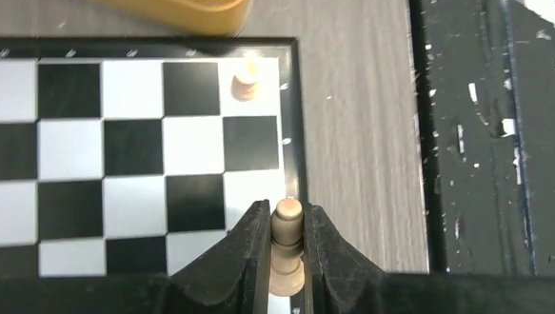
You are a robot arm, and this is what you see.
From this vantage point, how far off is the pale pawn at (287, 240)?
142 mm
What distance separates the board at (69, 151) from the camera?
220 mm
Estimate how far from the lens the surface at (369, 93) is.
262 mm
